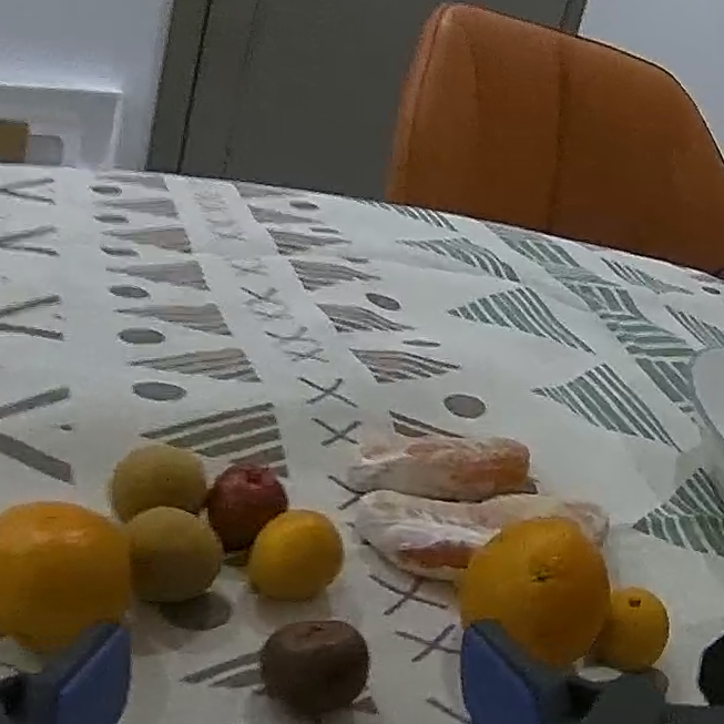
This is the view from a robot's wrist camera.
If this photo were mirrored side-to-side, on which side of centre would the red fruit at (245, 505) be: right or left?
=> Right.
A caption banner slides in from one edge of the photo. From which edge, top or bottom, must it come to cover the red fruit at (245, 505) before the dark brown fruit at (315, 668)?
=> Top.
